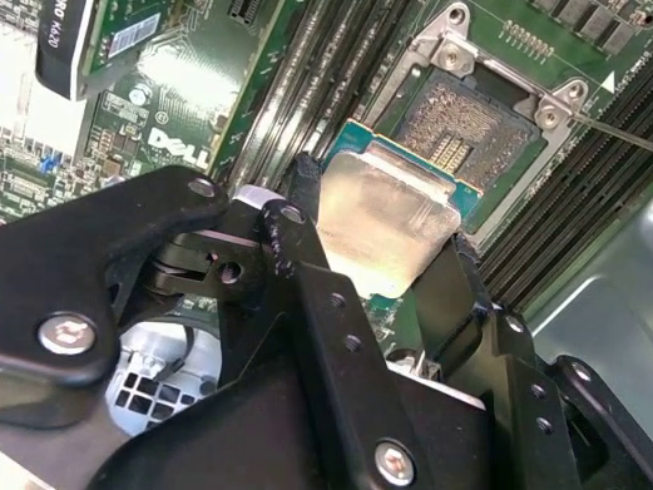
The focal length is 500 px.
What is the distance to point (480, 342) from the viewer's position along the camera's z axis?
4.46 inches

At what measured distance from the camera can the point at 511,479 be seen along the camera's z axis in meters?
0.070

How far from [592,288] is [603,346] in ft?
0.100

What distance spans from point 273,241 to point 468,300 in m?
0.055

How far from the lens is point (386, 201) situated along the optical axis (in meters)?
0.140

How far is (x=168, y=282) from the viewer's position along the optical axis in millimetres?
99

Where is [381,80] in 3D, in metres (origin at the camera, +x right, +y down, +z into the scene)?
(0.021, -0.063, 0.189)

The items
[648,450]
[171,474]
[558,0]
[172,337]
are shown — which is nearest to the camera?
[171,474]

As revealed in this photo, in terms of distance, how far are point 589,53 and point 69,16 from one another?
170 mm

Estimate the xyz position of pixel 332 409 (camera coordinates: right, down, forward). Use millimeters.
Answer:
(1, 22, 65)

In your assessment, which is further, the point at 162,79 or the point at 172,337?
the point at 172,337

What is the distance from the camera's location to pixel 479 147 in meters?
0.200

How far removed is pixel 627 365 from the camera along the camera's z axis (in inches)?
7.60

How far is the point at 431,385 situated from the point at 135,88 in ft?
0.547

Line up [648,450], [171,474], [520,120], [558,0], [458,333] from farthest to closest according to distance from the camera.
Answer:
1. [520,120]
2. [558,0]
3. [458,333]
4. [648,450]
5. [171,474]

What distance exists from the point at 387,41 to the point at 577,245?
0.414 feet

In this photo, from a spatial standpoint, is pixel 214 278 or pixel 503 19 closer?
pixel 214 278

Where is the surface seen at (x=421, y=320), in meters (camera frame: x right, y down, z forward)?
(0.028, 0.022, 0.143)

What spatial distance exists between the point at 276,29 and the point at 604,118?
0.132 m

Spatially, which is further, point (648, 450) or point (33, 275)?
point (648, 450)

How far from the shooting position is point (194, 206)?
0.099m

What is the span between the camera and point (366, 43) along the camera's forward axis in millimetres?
182

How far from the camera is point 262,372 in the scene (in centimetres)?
7.5
